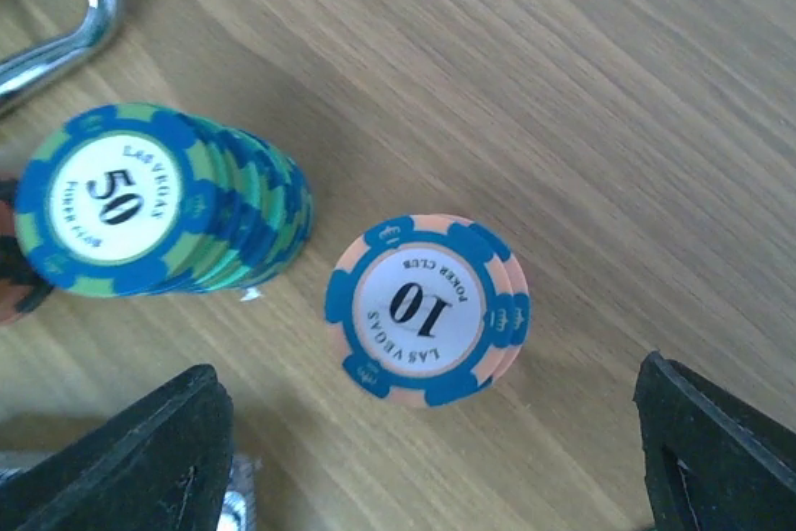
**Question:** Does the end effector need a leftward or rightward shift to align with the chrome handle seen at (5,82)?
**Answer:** left

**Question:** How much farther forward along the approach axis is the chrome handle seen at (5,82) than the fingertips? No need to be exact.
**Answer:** 8 centimeters

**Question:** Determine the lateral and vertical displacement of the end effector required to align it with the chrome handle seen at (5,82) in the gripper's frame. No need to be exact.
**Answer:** left: 12 centimeters, then up: 3 centimeters

